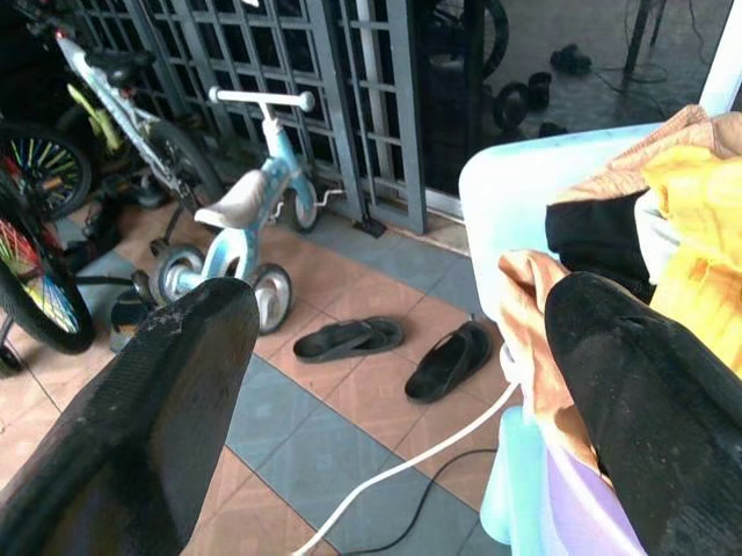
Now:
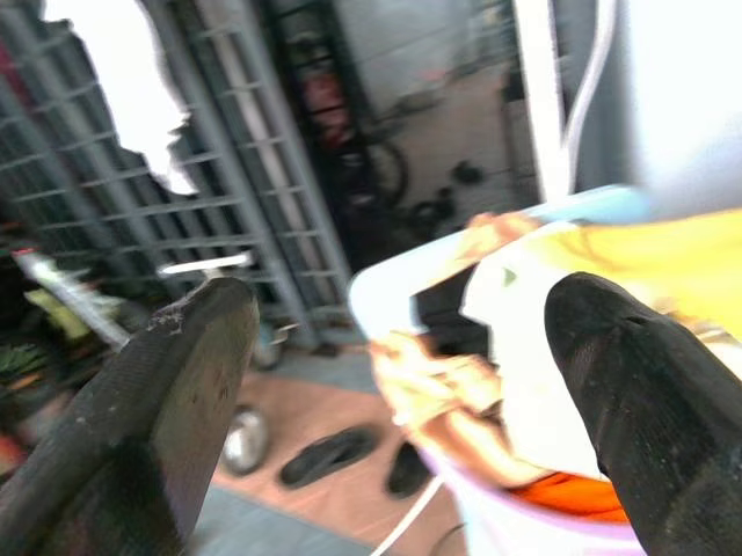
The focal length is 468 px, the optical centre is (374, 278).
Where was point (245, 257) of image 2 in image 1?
[305, 99]
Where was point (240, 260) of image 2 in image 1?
[300, 101]
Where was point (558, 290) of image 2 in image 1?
on the gripper
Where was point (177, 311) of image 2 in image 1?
on the gripper
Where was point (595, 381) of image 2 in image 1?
on the gripper
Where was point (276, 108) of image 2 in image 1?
out of view
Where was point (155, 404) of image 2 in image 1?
on the gripper
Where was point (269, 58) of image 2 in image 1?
out of view
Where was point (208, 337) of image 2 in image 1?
on the gripper
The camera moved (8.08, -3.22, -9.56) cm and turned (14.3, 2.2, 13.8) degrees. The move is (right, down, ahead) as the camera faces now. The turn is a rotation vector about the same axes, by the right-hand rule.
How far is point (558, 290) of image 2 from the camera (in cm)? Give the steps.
Same point in image 1: it moves with the camera, so can't triangulate
Estimated depth ≈ 10.0 cm
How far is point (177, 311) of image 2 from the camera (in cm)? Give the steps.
Same point in image 1: it moves with the camera, so can't triangulate
Estimated depth ≈ 7.8 cm
